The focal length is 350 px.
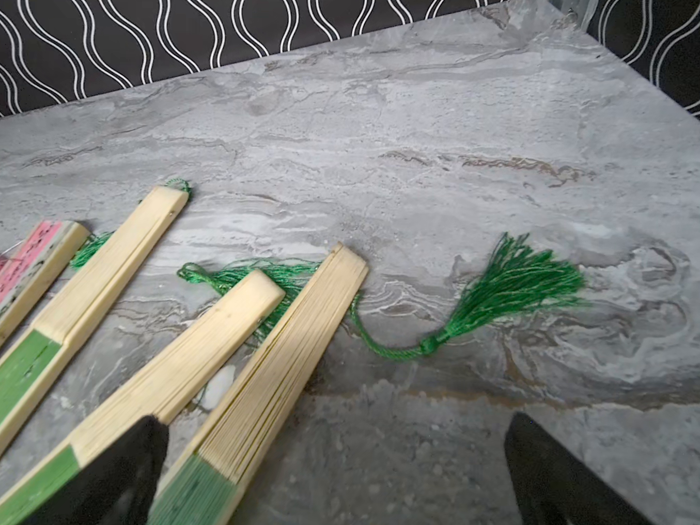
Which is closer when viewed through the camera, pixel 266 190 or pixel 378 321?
pixel 378 321

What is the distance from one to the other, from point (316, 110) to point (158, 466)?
0.25 m

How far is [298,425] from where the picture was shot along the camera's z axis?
148 millimetres

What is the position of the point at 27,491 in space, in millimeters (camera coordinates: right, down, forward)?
(-126, 83, 136)

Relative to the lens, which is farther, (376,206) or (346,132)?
(346,132)

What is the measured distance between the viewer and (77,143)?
303mm

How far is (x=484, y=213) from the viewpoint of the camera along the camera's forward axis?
0.645 ft

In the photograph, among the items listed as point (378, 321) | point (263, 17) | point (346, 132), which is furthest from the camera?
point (263, 17)

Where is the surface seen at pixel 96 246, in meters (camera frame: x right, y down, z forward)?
(-0.164, -0.010, 0.219)

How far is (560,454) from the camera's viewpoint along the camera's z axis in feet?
0.27

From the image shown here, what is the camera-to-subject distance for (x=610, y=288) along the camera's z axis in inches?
6.41

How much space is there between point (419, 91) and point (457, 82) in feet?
0.10

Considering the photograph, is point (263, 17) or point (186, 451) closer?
point (186, 451)

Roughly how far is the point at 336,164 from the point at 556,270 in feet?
0.47

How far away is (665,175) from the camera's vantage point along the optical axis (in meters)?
0.20

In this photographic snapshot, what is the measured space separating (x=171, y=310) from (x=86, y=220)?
11.7 centimetres

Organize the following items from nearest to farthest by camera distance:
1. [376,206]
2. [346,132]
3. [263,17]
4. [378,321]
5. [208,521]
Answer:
[208,521], [378,321], [376,206], [346,132], [263,17]

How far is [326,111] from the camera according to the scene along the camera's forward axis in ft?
0.91

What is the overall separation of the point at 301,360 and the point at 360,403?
0.102 feet

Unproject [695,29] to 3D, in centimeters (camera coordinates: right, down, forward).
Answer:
(21.6, -13.7, 21.6)

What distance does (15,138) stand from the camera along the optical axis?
12.75 inches

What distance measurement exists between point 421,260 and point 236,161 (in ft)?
0.52

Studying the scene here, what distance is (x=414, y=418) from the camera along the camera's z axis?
143mm
